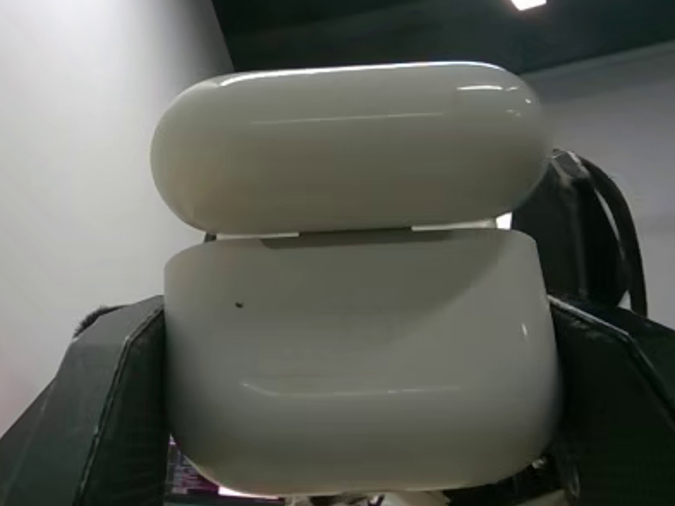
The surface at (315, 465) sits 0.08 metres from the camera.
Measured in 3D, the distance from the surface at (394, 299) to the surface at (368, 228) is 0.01 metres.
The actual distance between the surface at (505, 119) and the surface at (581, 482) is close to 0.05 metres.
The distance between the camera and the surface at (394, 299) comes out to 0.09 metres.
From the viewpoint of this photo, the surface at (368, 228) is 0.09 metres away.
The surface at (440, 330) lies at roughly 0.09 metres from the camera.
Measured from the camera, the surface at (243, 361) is 0.09 metres away.
